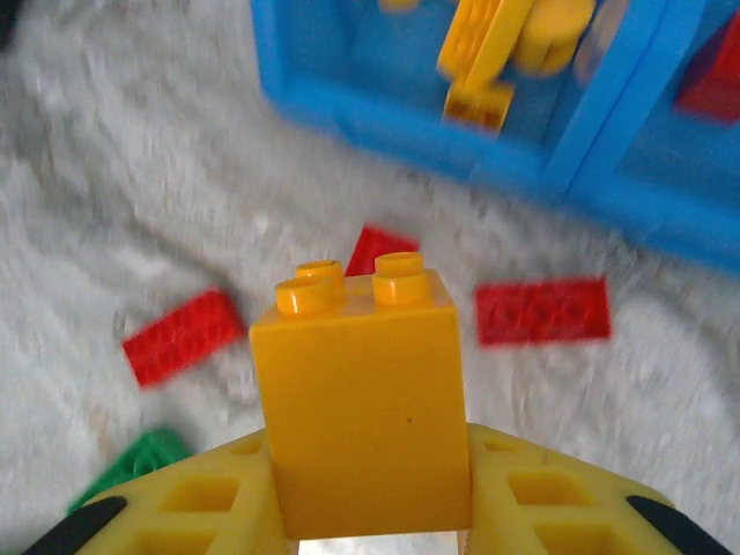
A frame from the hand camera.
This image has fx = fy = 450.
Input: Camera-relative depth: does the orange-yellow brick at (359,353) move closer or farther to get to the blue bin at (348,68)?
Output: farther
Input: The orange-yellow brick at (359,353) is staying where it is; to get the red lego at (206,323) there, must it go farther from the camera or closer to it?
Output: closer
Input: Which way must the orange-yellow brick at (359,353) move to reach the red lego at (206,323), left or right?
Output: left
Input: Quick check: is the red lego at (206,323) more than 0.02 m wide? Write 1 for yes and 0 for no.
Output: 1
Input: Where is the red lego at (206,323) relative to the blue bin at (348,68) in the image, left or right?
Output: left
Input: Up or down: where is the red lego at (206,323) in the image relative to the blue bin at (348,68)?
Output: down
